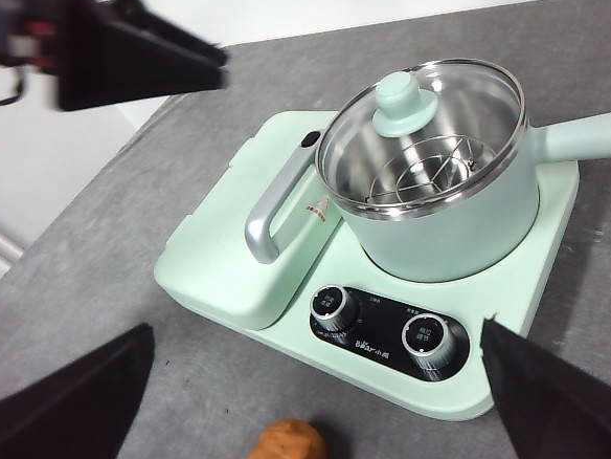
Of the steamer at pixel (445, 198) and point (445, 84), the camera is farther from point (445, 84).
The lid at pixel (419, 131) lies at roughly 349 mm from the camera.
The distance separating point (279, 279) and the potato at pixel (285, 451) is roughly 132 mm.
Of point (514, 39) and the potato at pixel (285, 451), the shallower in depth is the potato at pixel (285, 451).
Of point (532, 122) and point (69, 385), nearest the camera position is point (69, 385).
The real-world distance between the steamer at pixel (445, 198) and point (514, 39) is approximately 418 mm.
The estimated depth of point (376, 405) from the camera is 385 mm.
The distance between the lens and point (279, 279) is 405 mm.
